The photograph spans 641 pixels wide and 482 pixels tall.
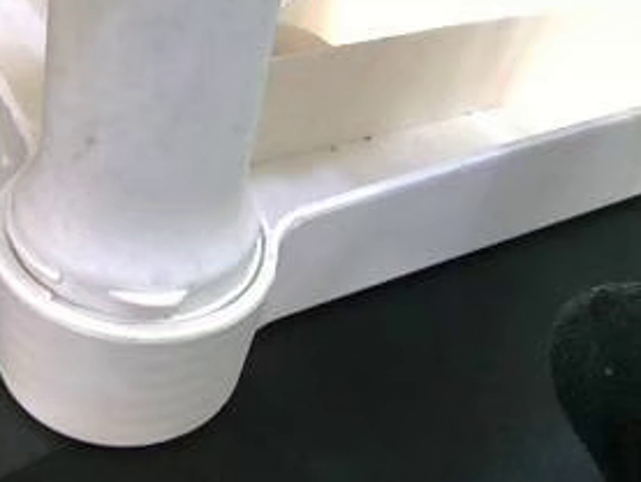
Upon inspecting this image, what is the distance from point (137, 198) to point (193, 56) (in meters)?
0.030

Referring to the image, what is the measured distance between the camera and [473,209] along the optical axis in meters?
0.241

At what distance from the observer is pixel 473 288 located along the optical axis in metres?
0.252

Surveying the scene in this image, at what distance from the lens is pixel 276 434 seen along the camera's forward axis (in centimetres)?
20.4

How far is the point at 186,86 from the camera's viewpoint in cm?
14.3

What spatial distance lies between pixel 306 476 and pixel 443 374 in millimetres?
47

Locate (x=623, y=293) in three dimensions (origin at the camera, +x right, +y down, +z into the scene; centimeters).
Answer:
(3.0, 0.5, 9.9)

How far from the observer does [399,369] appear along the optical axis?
0.740ft

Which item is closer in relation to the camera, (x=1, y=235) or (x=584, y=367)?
(x=584, y=367)

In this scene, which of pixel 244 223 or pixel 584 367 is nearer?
pixel 584 367

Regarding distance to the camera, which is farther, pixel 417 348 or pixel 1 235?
pixel 417 348

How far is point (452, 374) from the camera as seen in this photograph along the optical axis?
0.753 feet

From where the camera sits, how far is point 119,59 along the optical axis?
5.46 inches

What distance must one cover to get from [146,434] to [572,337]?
10.9 cm

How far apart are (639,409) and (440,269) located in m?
0.166

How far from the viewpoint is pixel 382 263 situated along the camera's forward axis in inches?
9.21

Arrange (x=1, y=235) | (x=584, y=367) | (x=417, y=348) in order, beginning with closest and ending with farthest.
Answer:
(x=584, y=367) < (x=1, y=235) < (x=417, y=348)

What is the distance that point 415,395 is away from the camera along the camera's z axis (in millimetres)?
222

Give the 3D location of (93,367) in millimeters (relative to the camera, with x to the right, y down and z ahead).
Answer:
(-42, 23, 172)

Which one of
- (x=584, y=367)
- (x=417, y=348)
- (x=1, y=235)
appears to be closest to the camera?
(x=584, y=367)

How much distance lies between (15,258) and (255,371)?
0.066 meters

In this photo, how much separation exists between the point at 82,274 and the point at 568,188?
0.149m

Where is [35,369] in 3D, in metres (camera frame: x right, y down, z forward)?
(-0.055, 0.025, 0.178)
